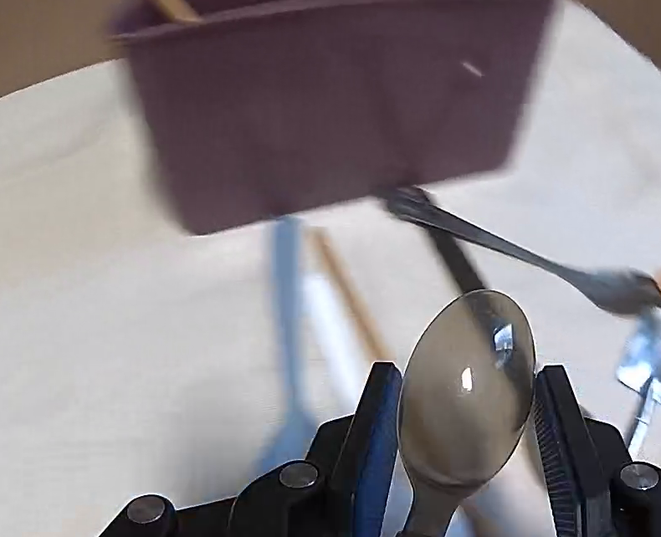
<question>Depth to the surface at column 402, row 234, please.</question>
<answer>about 232 millimetres</answer>
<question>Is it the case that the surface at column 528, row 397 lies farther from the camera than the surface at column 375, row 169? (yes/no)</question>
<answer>no</answer>
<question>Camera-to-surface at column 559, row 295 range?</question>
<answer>about 204 millimetres</answer>
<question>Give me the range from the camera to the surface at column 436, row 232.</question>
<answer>about 230 millimetres</answer>
